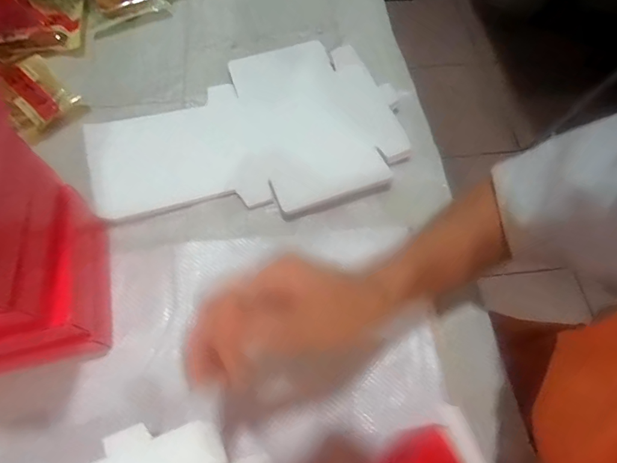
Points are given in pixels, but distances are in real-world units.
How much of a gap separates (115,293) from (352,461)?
267 mm

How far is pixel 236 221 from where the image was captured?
0.432 meters

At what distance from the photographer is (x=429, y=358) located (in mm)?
369

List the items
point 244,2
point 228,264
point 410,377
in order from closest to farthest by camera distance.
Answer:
point 410,377 → point 228,264 → point 244,2

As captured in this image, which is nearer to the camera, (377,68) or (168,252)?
(168,252)

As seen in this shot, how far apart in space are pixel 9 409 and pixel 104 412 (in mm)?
83

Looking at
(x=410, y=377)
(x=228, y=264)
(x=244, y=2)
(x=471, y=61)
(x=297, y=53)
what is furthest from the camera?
(x=471, y=61)

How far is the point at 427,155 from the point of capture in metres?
0.465

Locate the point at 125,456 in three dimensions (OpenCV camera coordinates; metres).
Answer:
(-0.136, 0.168, 0.301)

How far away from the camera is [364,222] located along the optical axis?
425mm

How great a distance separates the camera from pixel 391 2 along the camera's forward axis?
1.673 m

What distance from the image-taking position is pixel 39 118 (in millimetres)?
466

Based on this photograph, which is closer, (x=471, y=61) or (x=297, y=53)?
(x=297, y=53)

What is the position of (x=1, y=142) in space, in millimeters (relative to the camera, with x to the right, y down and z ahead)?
(-205, -60, 270)

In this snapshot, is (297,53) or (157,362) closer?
(157,362)

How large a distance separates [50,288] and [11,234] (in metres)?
0.055

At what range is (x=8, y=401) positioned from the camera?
35.3cm

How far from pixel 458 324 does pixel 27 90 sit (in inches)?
21.83

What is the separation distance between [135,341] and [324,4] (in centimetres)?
51.8

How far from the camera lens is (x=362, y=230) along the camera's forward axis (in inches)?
16.66

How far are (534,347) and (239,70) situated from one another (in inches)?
18.98

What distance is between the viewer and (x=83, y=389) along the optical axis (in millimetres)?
359

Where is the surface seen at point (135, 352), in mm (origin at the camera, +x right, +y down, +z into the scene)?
(-160, 112, 373)
